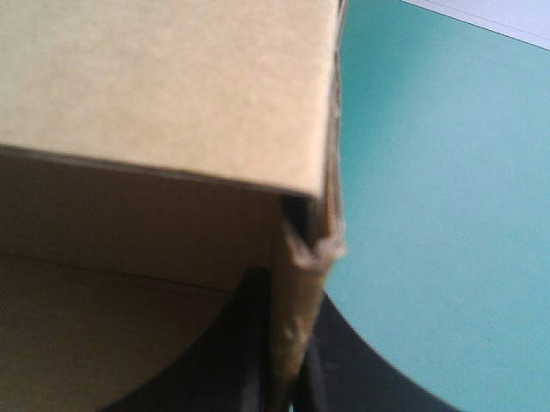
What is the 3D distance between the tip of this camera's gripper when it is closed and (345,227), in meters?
0.168

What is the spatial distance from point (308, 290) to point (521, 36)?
0.484 m

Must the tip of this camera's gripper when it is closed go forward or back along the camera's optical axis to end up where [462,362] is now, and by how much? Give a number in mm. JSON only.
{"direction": "forward", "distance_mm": 114}

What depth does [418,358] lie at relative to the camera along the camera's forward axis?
0.235 metres

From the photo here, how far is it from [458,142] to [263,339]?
11.93 inches

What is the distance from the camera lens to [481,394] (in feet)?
0.743

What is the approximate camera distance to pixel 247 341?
0.081 metres

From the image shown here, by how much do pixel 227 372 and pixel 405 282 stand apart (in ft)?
0.702

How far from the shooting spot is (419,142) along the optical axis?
1.111 feet

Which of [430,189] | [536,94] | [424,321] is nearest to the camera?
[424,321]

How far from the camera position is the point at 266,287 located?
0.105 meters

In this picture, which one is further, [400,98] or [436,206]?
[400,98]

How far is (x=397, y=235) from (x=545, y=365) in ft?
0.349

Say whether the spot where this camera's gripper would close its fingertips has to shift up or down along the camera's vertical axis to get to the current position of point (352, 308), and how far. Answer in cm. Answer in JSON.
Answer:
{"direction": "down", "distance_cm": 4.0}

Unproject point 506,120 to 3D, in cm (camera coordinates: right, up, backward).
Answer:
(19.5, 5.5, -36.0)

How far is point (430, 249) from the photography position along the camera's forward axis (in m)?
0.279

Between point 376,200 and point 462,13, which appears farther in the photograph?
point 462,13

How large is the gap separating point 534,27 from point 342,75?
241 millimetres

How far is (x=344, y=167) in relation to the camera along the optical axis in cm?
31.6

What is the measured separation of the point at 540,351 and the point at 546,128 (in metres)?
0.197

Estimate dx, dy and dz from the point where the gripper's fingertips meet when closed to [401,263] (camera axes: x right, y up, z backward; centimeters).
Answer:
(8.0, -1.7, -14.9)

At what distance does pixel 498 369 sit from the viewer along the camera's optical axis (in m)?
0.235

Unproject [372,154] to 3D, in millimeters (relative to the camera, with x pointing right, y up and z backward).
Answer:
(76, 24, -326)

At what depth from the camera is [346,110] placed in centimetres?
35.6

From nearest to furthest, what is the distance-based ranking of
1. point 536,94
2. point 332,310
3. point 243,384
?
point 243,384 < point 332,310 < point 536,94

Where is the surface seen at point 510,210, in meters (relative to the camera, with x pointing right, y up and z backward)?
(0.167, -0.017, -0.303)

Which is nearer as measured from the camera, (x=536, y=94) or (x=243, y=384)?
(x=243, y=384)
